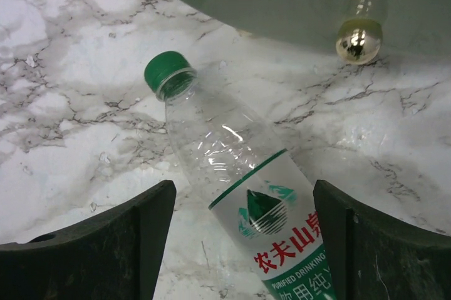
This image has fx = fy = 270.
(1) After a quarter turn counterclockwise, is the dark green label located at 303,284 below or above the cap located at 169,62?
Solution: above
(2) In the picture, if the dark green label located at 303,284 slid a little to the left, would the sideways gap between the dark green label located at 303,284 and the cap located at 169,62 widen?
Solution: no
(3) Counting pixel rows from the top of the image, which of the dark green label located at 303,284 or the bottle located at 261,200 has the lower row index?
Solution: the bottle
